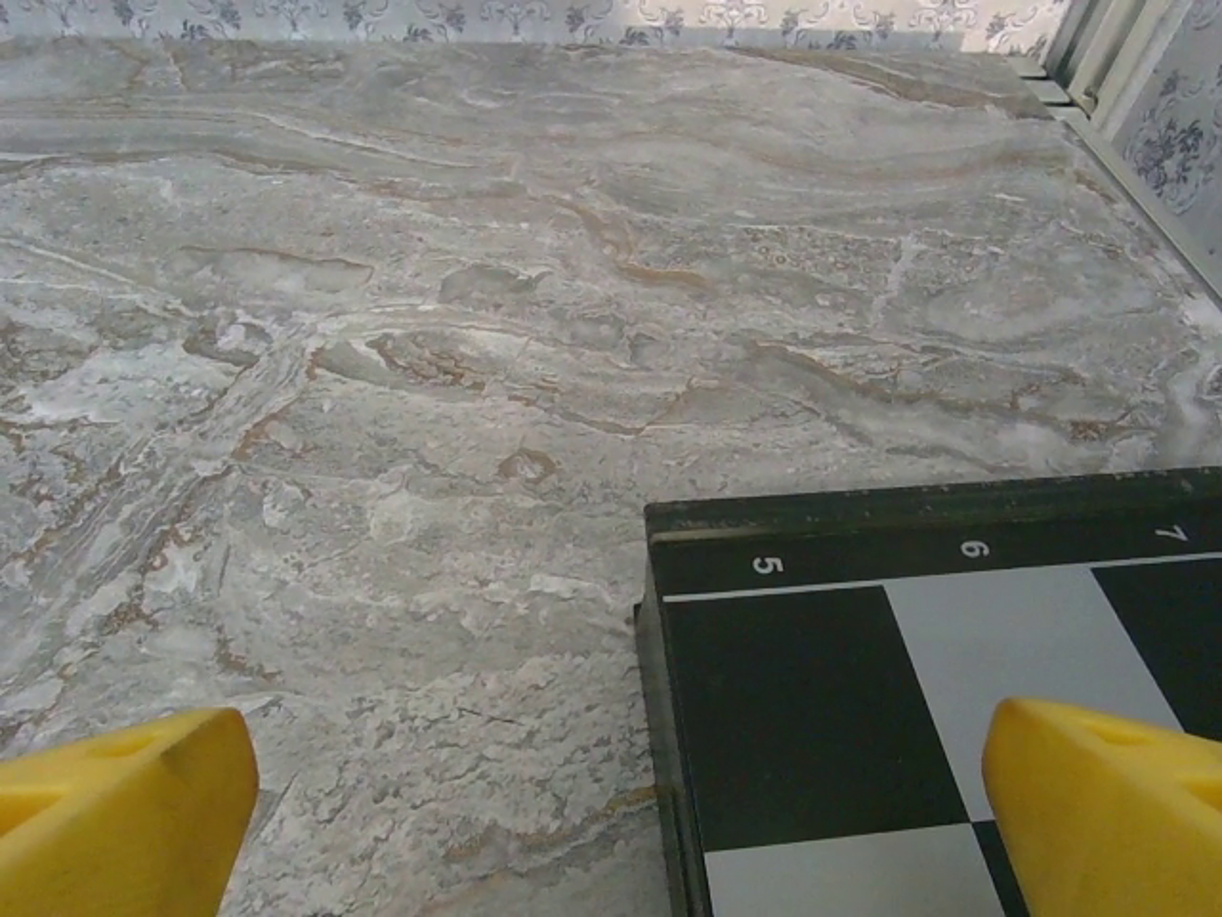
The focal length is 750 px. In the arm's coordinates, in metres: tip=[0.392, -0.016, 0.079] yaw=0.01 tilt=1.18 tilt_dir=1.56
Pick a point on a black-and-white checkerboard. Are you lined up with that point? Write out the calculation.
Black-and-white checkerboard: at (917, 669)
Where the gripper would land, going straight down: (608, 863)
Gap right in the picture ≈ 0.050 m
Gap up in the picture ≈ 0.019 m
Picture right, in the arm's axes = (cos(yaw), sin(yaw)) = (cos(0.01), sin(0.01)) = (1.000, 0.010)
Picture up, in the arm's axes = (-sin(yaw), cos(yaw)) = (-0.010, 1.000)
Move = gap right * picture right + gap up * picture up = 0.050 * (1.000, 0.010) + 0.019 * (-0.010, 1.000) = (0.050, 0.019) m
Target = tip + move = (0.392, -0.016) + (0.050, 0.019) = (0.442, 0.003) m
Length of the move = sqrt(0.050^2 + 0.019^2) = 0.053 m
Lined up (within 0.02 m)? 0.053 >= 0.02, so no
